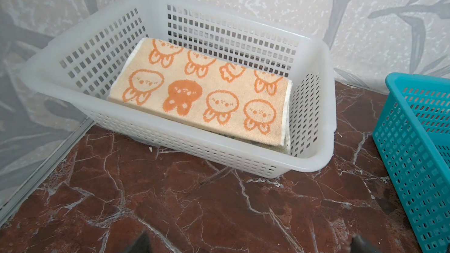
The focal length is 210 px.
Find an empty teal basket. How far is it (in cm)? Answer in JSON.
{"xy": [431, 145], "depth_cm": 25.4}
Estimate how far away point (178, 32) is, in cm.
39.7
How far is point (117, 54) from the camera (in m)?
0.328
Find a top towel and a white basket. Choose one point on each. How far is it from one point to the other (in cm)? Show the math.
Top towel: at (199, 92), depth ≈ 31.2 cm
White basket: at (314, 109), depth ≈ 28.2 cm
Difference in the image plane ≈ 16.8 cm
Depth difference = 31.2 − 28.2 = 3.0 cm
Total distance = √(difference in the image plane² + depth difference²) = √(16.8² + 3.0²) = 17.1 cm
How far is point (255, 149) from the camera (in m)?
0.203
